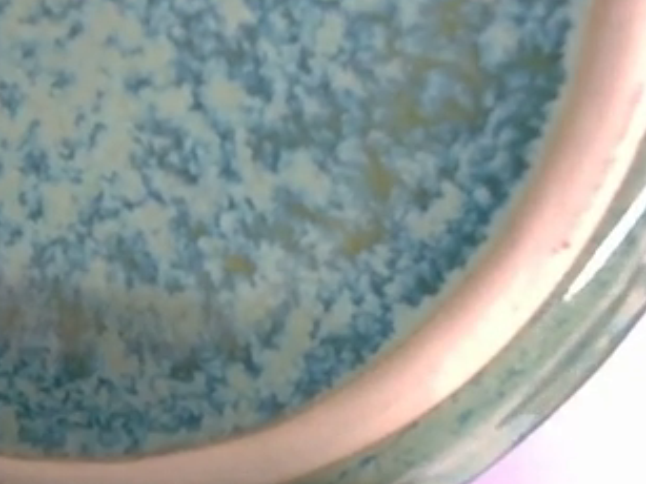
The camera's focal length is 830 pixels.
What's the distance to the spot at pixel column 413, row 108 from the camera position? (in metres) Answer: Approximately 0.068 m
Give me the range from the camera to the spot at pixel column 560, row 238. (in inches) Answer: Approximately 2.7 in
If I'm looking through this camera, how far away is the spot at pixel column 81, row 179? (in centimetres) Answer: Approximately 6.4 cm
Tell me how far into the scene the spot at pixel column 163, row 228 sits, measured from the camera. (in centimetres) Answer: Approximately 6.5 cm
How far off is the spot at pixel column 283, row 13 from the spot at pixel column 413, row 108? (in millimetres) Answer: Approximately 13 mm
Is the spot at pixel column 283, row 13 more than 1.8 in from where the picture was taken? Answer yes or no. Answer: Yes
